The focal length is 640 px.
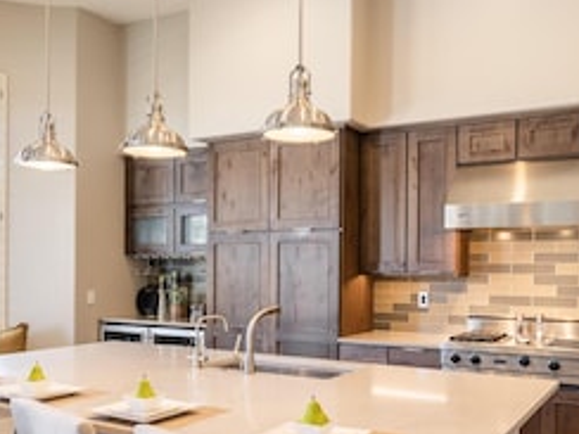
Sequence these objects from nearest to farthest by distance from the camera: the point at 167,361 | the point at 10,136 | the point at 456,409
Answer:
the point at 456,409 < the point at 167,361 < the point at 10,136

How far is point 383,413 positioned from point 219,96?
3.52 m

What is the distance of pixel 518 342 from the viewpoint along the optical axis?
4.15 m

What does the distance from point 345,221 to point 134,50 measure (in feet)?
9.66

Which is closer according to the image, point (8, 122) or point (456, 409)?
point (456, 409)

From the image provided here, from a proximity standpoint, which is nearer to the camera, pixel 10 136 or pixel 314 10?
pixel 314 10

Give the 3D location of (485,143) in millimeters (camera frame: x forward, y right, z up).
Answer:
(4424, 1336, 480)

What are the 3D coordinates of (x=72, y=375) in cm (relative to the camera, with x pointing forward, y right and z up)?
(284, -97, -72)

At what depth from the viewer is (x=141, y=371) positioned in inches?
116

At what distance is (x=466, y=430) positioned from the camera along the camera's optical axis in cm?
188

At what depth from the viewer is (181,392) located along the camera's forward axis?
249cm

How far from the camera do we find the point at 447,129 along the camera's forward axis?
4561 millimetres

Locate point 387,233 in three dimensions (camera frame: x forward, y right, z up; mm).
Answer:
(4703, 725, -141)

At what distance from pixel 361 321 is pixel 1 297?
3133 millimetres

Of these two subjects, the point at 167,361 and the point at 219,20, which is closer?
the point at 167,361

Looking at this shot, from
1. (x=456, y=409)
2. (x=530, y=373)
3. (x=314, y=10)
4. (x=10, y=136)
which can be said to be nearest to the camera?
(x=456, y=409)

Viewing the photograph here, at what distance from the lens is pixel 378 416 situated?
2.09 meters

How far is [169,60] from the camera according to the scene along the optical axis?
605 centimetres

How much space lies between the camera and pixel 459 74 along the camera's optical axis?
14.8 ft

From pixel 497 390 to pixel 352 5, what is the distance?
3.07 meters

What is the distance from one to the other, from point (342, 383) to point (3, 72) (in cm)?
448

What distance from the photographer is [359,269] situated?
15.6 feet

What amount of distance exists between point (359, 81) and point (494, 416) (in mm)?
3064
